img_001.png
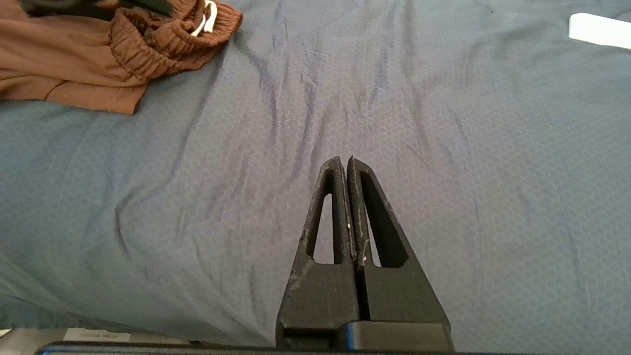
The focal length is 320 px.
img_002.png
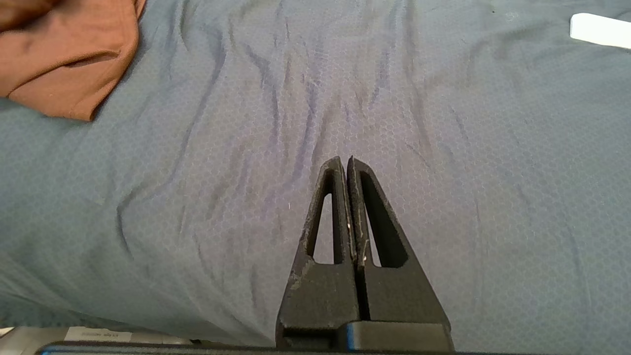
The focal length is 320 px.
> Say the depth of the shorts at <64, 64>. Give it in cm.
32.5 cm
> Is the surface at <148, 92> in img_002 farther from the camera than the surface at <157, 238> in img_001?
yes
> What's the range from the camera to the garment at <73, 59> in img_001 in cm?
31.9 cm
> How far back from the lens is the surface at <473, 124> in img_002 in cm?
28.5 cm
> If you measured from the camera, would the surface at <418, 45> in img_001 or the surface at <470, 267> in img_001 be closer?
the surface at <470, 267> in img_001
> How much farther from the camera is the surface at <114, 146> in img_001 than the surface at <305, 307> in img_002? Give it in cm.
21.8 cm
